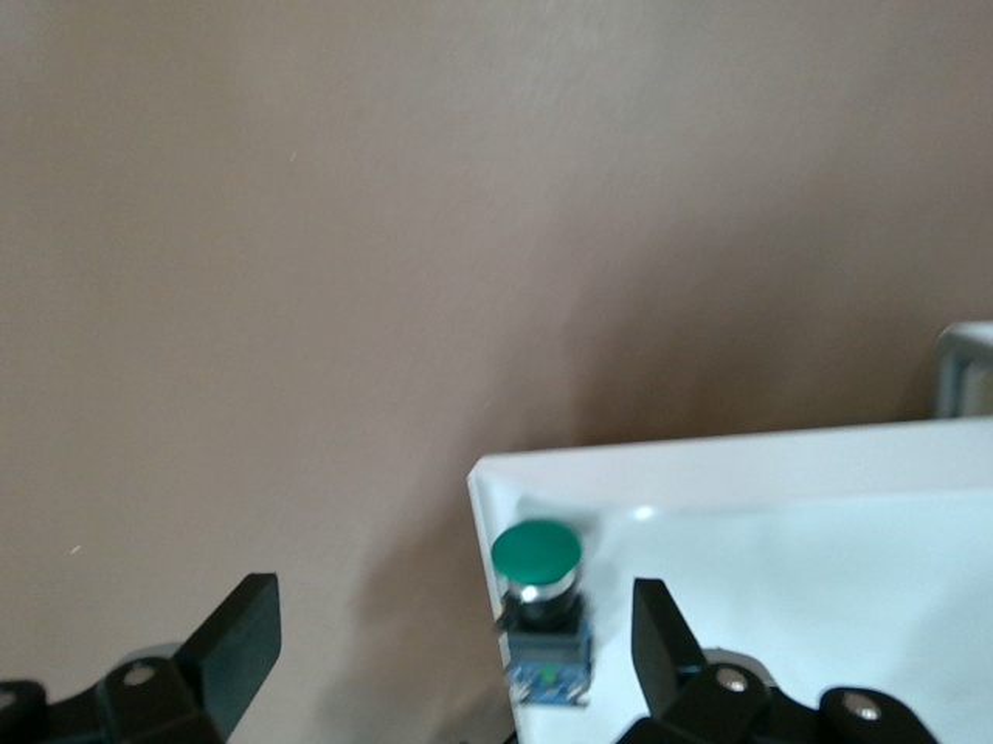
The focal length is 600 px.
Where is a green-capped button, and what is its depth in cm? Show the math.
Location: (536, 551)
Opposite edges: (492, 552), (581, 552)
Apparent span = 581 - 492 = 89 px
True span: about 3.6 cm
Depth = focal length * true span / apparent span = 600 * 3.6 / 89 = 24.3 cm
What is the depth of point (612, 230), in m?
0.296
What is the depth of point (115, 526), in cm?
41.2
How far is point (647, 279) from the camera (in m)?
0.300
